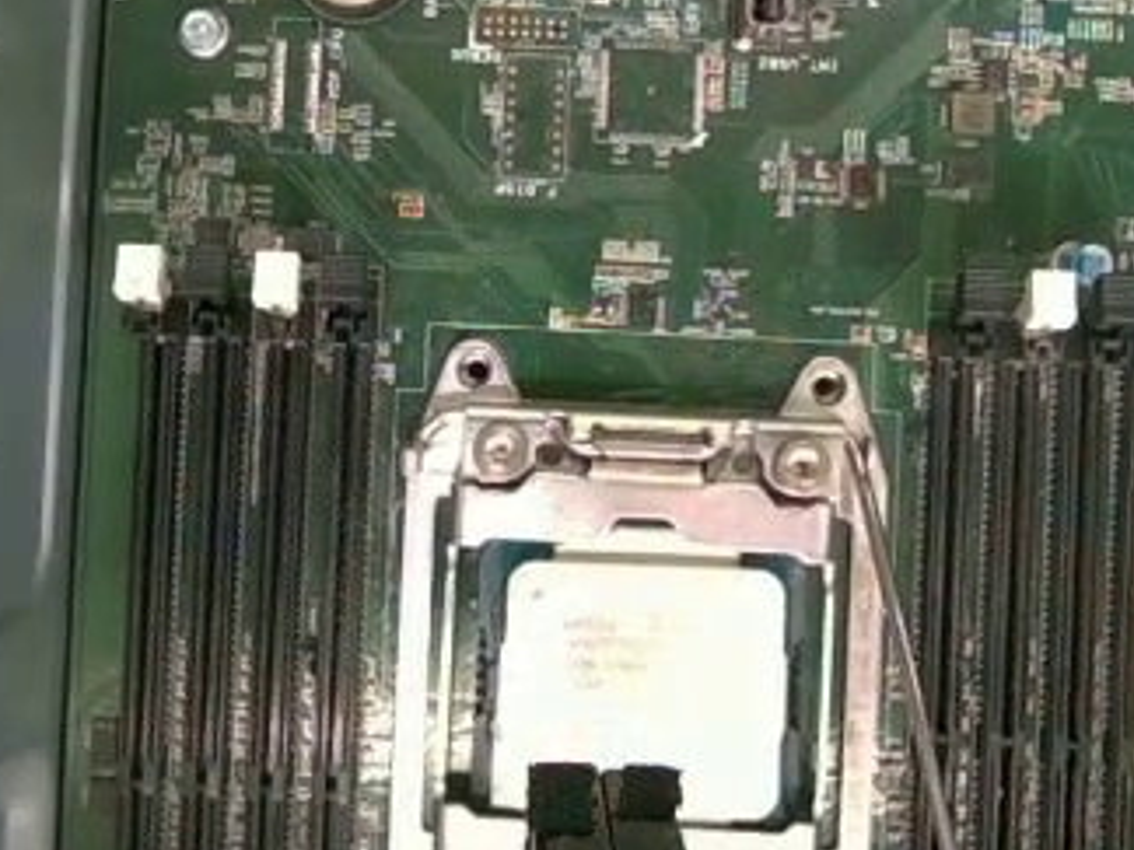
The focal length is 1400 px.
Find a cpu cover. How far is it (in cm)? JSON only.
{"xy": [631, 463], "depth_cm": 21.5}
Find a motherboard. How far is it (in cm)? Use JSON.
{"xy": [607, 134], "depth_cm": 22.3}
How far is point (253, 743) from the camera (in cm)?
21.8
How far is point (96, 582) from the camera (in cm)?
22.2
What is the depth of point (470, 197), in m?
0.223
